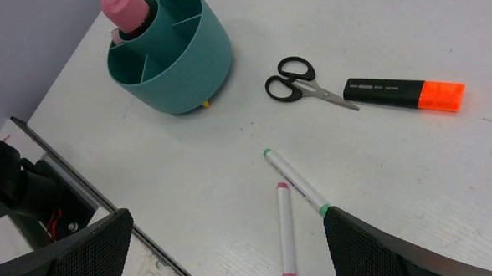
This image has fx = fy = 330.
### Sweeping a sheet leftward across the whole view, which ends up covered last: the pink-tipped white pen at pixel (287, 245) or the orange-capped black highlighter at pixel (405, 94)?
The pink-tipped white pen

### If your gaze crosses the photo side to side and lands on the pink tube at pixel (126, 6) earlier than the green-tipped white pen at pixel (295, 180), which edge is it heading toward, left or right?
Right

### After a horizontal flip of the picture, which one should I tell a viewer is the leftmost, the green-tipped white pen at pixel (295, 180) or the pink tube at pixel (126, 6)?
The green-tipped white pen

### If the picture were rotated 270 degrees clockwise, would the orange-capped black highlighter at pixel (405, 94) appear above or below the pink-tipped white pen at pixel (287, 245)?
Above

